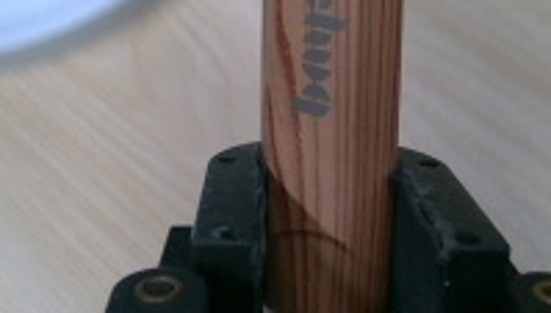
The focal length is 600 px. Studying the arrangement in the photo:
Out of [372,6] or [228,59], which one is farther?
[228,59]

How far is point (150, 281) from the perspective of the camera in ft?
0.23

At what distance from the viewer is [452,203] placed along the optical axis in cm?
8.3

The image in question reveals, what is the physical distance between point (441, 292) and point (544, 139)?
12.2 cm

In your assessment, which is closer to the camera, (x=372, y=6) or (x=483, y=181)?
(x=372, y=6)

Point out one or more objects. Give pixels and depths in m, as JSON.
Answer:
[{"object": "handle", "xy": [336, 26], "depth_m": 0.087}]

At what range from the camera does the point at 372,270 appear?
91mm

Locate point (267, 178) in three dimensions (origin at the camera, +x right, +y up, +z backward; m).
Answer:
(-0.001, -0.003, -0.094)

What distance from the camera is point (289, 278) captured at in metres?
0.09

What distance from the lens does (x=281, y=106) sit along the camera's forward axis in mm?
90

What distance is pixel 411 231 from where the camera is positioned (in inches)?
3.32

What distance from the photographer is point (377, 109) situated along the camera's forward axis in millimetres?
89

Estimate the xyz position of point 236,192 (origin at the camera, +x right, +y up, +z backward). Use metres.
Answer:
(-0.006, -0.005, -0.087)

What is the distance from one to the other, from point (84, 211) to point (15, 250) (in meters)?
0.02

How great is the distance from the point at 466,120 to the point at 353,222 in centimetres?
10.4

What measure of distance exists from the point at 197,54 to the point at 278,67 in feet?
0.35

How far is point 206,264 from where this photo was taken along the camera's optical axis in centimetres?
7.4
